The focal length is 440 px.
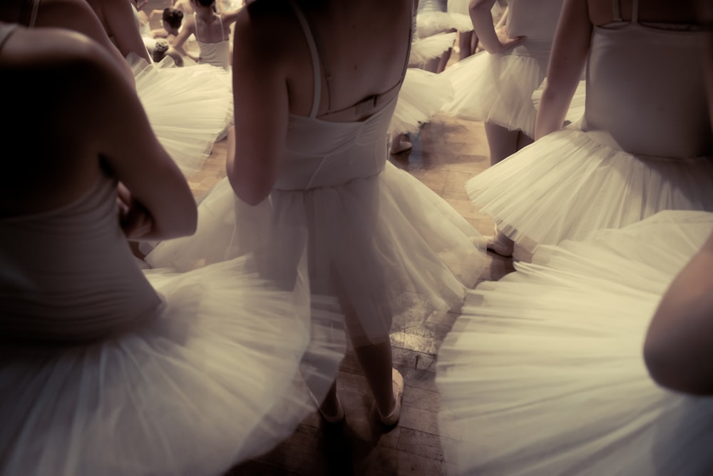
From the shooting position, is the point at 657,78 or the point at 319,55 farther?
the point at 657,78

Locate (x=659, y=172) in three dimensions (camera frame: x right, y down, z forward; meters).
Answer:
(0.76, -0.17, 1.12)

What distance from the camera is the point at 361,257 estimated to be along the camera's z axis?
3.69 feet

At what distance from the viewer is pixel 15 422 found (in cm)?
69

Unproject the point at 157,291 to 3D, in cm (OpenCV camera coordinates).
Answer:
(-41, 11, 92)

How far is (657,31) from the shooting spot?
968mm

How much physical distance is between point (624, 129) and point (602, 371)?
0.73 meters

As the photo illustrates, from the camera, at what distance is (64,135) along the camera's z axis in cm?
57

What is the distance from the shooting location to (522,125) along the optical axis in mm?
1922

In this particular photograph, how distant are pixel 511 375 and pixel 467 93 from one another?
160cm

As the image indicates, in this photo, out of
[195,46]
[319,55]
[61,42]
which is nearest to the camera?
[61,42]

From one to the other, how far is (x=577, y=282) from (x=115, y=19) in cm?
163

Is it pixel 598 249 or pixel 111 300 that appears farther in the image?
pixel 598 249

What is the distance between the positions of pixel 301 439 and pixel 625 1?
1.48 metres

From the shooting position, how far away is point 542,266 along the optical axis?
3.24 ft

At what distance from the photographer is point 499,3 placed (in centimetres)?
342

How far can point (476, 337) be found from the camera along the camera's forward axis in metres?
0.88

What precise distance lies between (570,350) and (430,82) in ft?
3.73

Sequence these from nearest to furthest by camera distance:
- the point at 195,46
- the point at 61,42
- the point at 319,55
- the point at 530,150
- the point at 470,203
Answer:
the point at 61,42, the point at 319,55, the point at 530,150, the point at 470,203, the point at 195,46

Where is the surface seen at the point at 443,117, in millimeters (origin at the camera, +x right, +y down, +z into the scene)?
(688, -957, 3527)

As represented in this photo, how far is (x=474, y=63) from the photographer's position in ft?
7.14

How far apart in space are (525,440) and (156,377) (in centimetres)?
63

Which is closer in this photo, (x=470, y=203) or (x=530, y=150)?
(x=530, y=150)
